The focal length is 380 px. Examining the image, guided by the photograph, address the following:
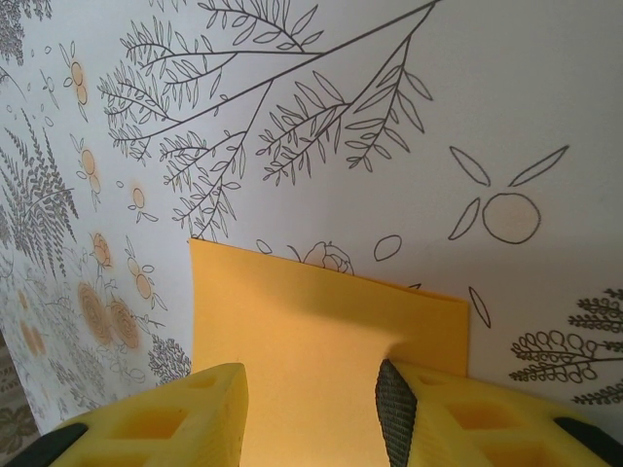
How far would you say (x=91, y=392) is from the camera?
276mm

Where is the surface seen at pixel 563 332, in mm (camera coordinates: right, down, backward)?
(43, 17, -65)

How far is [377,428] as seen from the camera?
0.324 ft

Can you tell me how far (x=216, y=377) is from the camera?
0.261 feet

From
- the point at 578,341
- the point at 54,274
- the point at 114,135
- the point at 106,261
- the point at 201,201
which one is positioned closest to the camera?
the point at 578,341

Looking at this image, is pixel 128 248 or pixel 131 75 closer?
pixel 131 75

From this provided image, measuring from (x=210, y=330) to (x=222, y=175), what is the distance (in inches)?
2.38

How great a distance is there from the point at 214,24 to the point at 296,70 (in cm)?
3.0

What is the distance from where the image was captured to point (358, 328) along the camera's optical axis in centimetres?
9.3

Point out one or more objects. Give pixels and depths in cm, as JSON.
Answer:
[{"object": "sheet", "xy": [321, 332], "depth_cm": 10.2}, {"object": "cloth", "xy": [341, 117], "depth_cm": 8.1}]

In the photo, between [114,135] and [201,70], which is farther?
[114,135]

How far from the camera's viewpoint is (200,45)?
0.103 m

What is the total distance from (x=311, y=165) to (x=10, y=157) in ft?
0.833

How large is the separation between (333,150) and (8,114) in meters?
0.238

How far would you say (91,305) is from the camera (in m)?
0.219

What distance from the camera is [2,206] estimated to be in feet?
0.965

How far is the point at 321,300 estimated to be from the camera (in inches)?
3.90

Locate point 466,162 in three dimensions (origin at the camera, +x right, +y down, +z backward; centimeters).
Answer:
(2.7, -1.3, -6.8)
